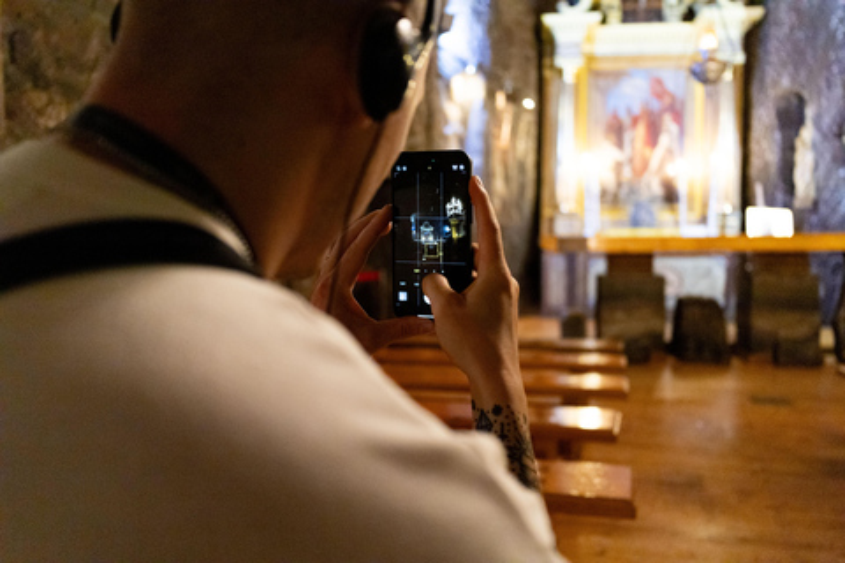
Q: I'm about to grab the smartphone. How wide is it?
A: ~0.073 m.
Q: Can u tell how long the headphone ear cup seen at (382, 65) is
A: ~0.067 m.
Q: Can u tell how long the smartphone is
A: ~0.154 m.
Q: Estimate the distance between the camera and the smartphone.
A: ~0.837 m.
Q: In three-dimensional space, how far apart are the smartphone seen at (430, 226) and the headphone ear cup seen at (382, 65)?
A: ~0.307 m.
